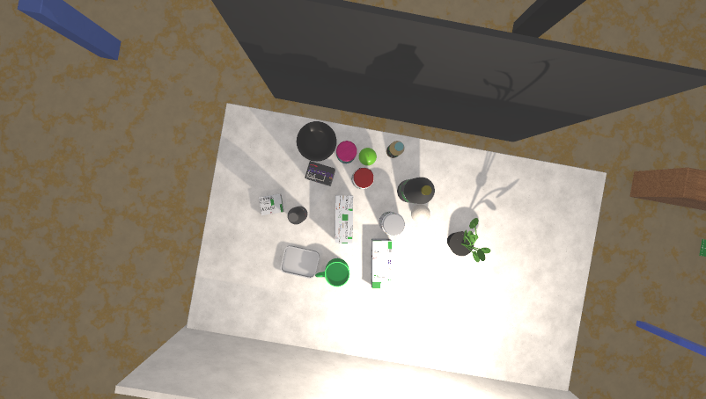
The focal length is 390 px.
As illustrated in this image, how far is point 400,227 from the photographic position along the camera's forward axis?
1.40 metres

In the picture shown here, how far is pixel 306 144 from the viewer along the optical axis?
1.49 metres

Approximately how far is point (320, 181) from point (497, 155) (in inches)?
27.72

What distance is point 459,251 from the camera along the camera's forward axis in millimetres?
1444

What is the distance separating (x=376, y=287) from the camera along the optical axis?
1.45 meters

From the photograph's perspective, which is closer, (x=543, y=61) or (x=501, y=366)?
(x=543, y=61)

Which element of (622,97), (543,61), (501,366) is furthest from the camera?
(501,366)

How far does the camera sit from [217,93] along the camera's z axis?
2405 mm

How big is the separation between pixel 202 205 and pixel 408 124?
136.6cm

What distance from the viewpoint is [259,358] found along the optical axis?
1.35 metres

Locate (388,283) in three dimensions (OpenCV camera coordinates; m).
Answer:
(0.131, 0.309, 1.454)

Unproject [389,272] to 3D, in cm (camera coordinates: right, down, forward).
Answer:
(13.4, 26.7, 145.4)

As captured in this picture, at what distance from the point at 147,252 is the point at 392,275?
1.66 m

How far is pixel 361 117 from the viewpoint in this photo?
2.44m

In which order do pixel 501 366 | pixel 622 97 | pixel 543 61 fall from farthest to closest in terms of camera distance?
pixel 501 366
pixel 622 97
pixel 543 61

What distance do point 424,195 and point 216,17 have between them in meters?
1.93

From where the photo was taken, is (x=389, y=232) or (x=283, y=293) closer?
(x=389, y=232)

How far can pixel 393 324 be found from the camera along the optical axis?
1.52 m

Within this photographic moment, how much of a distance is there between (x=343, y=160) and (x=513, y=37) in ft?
2.12

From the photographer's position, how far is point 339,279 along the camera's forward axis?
150.5 centimetres

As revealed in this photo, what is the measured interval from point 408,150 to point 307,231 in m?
0.50

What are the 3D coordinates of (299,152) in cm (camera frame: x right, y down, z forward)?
(-20.3, -17.9, 149.7)
